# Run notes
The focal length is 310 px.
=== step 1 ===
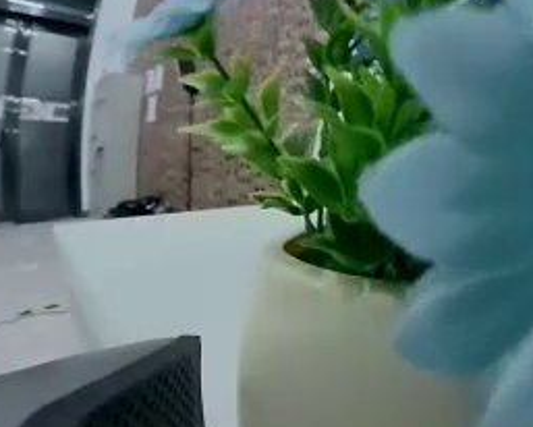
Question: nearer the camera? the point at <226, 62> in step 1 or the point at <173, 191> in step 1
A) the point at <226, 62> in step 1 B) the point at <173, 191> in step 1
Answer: A

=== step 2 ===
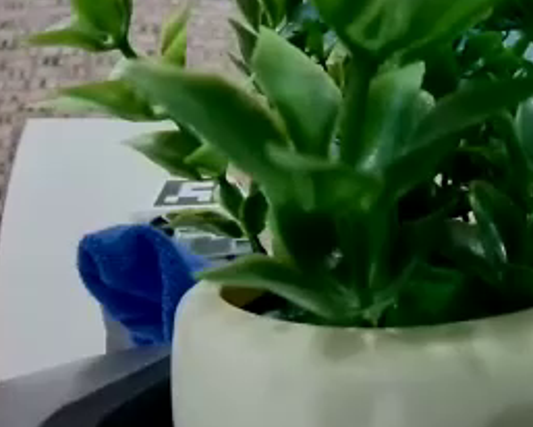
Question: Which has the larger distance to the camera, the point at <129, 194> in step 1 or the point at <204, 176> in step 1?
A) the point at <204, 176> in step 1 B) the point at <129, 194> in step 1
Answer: B

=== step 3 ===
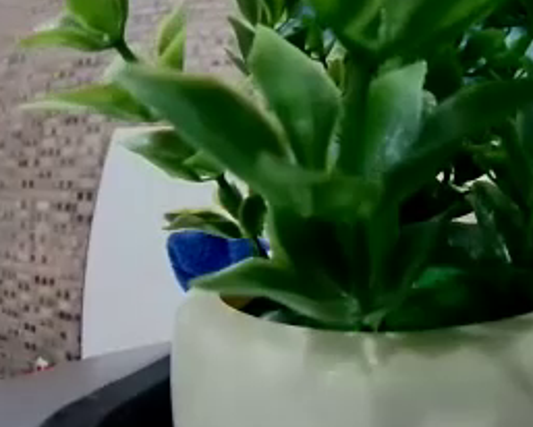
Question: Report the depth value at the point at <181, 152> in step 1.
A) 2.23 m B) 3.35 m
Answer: B

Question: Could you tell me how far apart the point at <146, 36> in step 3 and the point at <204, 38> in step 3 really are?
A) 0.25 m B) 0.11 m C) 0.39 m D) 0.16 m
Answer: C

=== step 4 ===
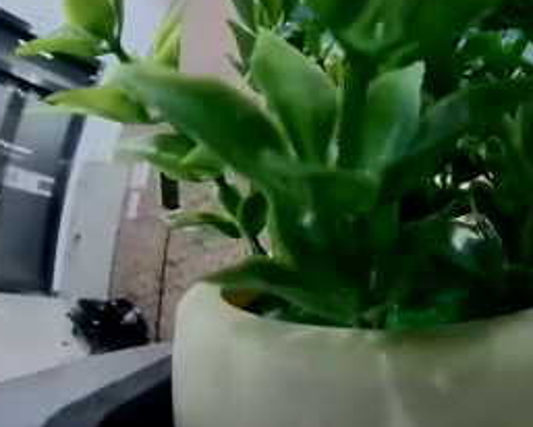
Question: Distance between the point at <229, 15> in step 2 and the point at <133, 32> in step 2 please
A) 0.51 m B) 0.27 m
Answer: A

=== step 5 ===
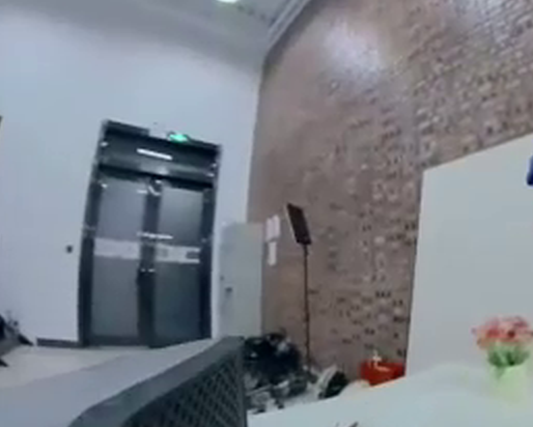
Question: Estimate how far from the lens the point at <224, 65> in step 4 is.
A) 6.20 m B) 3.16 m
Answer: B

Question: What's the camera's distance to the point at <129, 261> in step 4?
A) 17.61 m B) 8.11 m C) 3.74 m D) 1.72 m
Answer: C

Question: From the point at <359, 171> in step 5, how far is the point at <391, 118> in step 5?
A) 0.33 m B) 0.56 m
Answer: B

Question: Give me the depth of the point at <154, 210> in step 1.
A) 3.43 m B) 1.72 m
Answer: A

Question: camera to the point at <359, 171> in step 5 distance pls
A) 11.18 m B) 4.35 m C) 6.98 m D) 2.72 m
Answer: D

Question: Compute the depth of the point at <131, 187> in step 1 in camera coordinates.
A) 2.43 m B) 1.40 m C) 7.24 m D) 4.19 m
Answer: D

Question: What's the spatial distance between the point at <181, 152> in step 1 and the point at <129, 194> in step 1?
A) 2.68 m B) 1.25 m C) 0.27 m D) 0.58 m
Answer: B

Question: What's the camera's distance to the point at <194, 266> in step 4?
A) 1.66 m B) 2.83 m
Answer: B

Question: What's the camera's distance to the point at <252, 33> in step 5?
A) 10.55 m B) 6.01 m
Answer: B

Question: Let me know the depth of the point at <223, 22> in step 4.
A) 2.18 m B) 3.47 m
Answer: B

